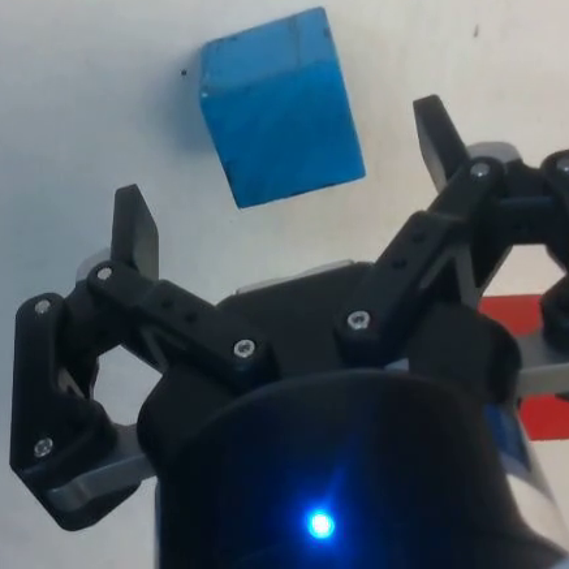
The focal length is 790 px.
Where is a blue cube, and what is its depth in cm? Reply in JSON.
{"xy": [274, 97], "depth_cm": 27.2}
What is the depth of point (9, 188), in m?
0.359
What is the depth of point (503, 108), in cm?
32.4
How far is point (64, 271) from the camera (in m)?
0.387
